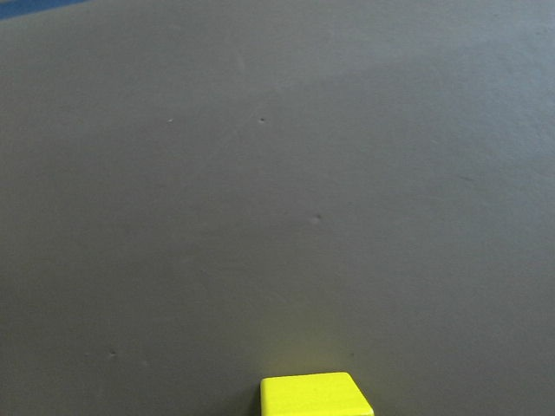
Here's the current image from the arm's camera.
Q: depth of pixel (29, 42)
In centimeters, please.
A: 22.9
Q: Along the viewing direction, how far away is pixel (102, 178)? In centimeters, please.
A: 22.7
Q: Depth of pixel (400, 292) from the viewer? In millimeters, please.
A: 234
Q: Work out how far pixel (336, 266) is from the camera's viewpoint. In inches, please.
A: 9.1
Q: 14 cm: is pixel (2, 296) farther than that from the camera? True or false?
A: true
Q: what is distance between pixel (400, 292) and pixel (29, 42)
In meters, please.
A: 0.256
